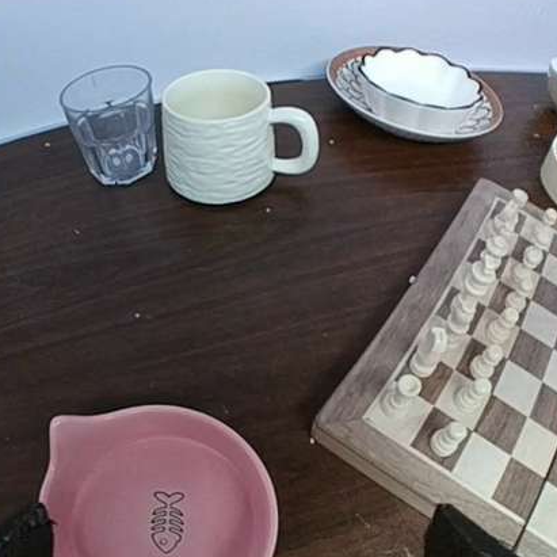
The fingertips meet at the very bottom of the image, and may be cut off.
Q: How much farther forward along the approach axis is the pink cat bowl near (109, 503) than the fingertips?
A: Around 10.8 centimeters to go.
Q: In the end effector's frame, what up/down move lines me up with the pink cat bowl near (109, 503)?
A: Move 12.2 centimeters down.
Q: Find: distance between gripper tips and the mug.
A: About 30.0 centimeters from the mug.
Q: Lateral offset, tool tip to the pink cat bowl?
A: Approximately 7.7 centimeters to the left.
